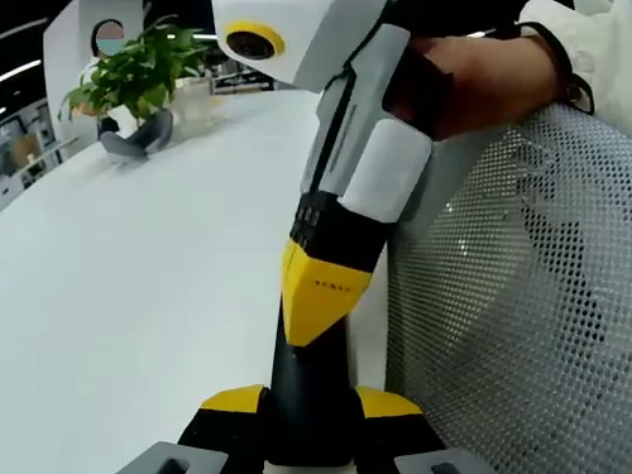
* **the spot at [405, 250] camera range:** 20.0 centimeters.
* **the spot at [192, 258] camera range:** 20.6 centimeters.
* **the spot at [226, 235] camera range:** 23.1 centimeters.
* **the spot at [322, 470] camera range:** 8.2 centimeters.
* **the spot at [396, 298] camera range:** 18.3 centimeters.
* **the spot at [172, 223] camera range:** 25.0 centimeters.
